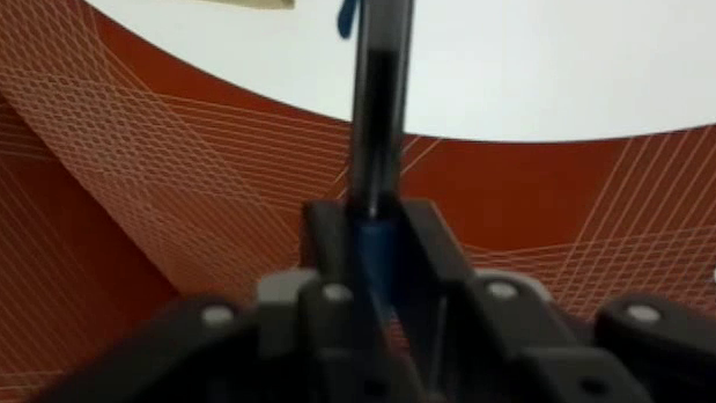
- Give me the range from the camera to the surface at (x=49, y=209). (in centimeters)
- Roughly 94.2 cm.
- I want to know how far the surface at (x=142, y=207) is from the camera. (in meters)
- Roughly 0.994 m.
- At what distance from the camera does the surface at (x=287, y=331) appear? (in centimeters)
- Roughly 12.8 cm.
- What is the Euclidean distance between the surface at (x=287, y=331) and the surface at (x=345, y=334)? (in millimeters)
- Roughly 12 mm.
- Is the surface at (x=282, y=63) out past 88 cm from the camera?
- No.
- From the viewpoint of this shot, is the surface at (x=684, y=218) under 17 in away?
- No.
